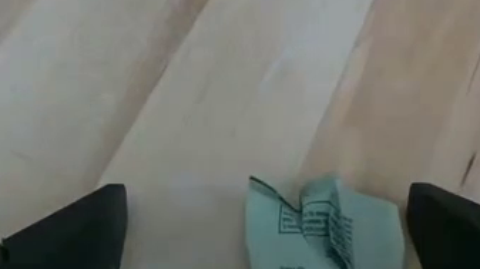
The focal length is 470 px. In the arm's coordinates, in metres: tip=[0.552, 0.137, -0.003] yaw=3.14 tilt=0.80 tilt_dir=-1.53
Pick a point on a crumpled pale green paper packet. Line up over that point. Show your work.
Crumpled pale green paper packet: pixel (324, 242)
Spot straight below the gripper: (280, 209)
Error right in the picture ≈ 0.009 m
Error up in the picture ≈ -0.010 m
Picture right, in the arm's axes = (cos(yaw), sin(yaw)) = (cos(3.14), sin(3.14)) = (-1.000, 0.002)
Picture up, in the arm's axes = (-sin(yaw), cos(yaw)) = (-0.002, -1.000)
Move = error right × picture right + error up × picture up = 0.009 × (-1.000, 0.002) + (-0.010) × (-0.002, -1.000) = (-0.009, 0.010) m
New position = tip + move = (0.552, 0.137) + (-0.009, 0.010) = (0.543, 0.147) m
Distance to move = √((-0.009)² + 0.010²) = 0.013 m
Lined up before moving (within 0.02 m)? 0.013 < 0.02, so yes
